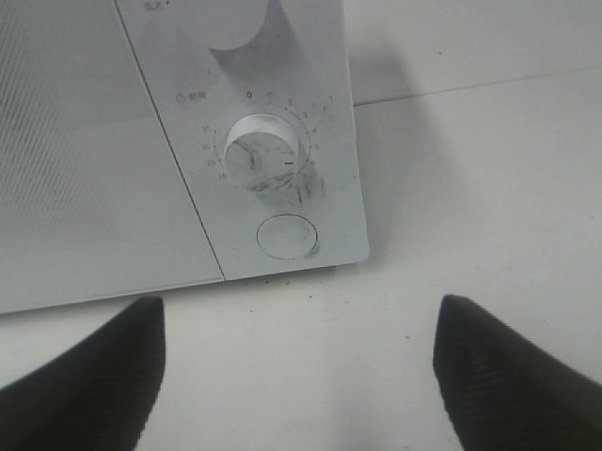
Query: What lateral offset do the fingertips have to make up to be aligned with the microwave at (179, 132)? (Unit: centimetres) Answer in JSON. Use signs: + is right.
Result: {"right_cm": -5.8}
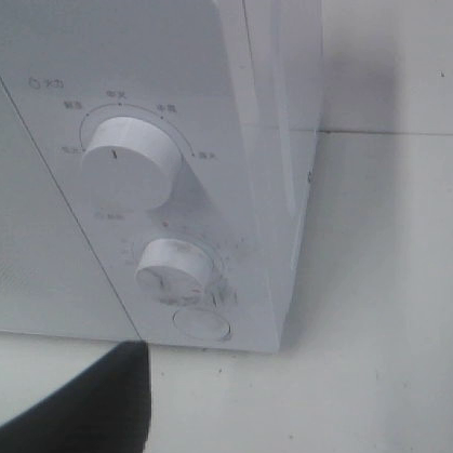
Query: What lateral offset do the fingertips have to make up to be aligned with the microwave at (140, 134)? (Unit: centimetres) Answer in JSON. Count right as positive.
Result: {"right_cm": -6.4}
